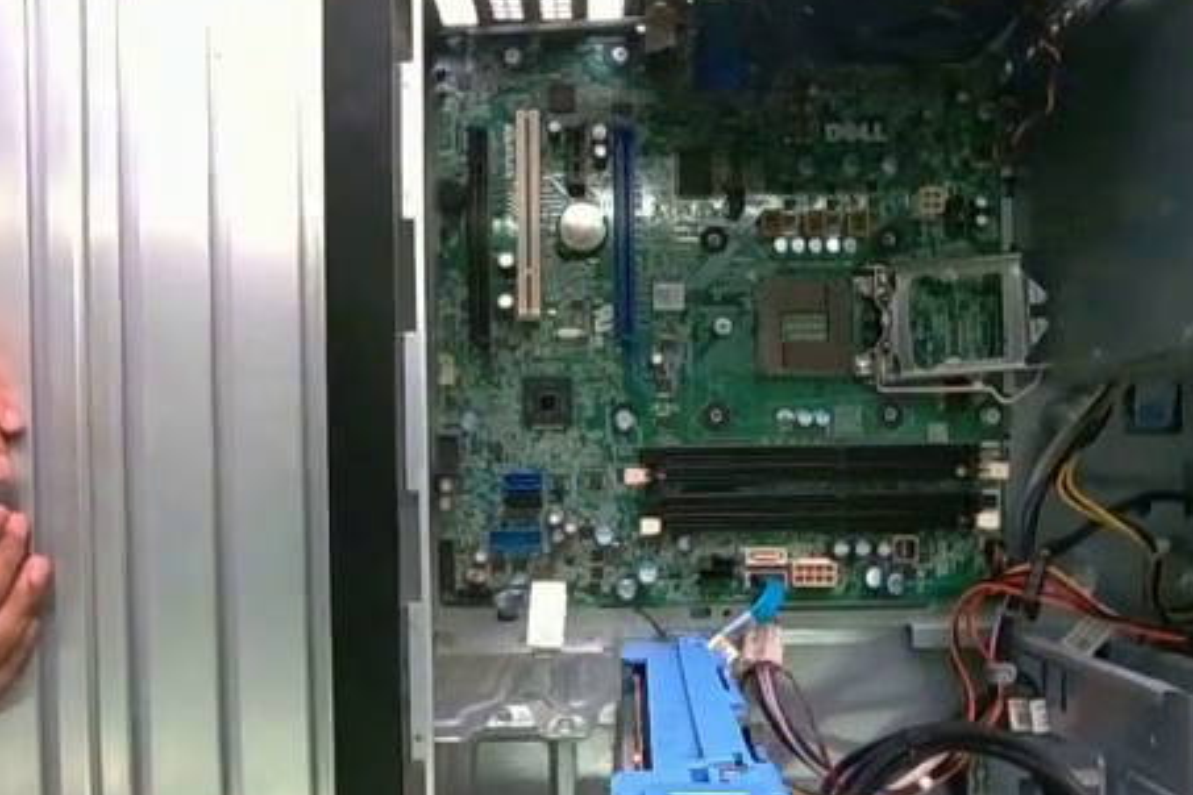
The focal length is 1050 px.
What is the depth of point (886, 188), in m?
0.446
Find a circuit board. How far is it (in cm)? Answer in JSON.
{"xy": [672, 311], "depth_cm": 44.4}
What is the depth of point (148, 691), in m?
0.461
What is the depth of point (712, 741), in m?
0.173
